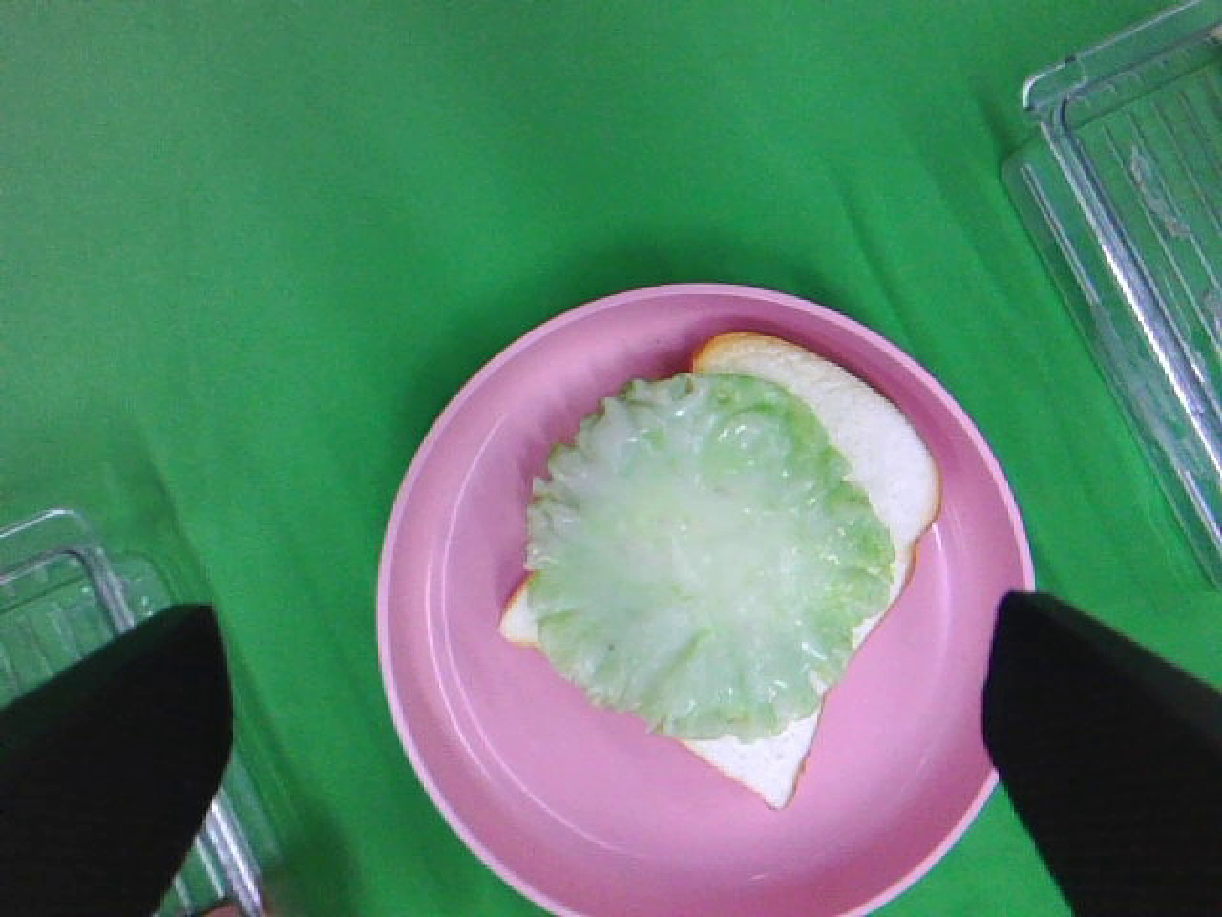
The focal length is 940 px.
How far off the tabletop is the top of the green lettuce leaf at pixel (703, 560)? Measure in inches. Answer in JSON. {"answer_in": 1.2}
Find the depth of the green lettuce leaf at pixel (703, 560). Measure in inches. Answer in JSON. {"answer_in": 11.8}
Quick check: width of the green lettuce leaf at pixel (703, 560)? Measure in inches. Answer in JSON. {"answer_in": 4.5}
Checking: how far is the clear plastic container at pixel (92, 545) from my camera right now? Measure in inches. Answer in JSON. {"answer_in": 10.7}
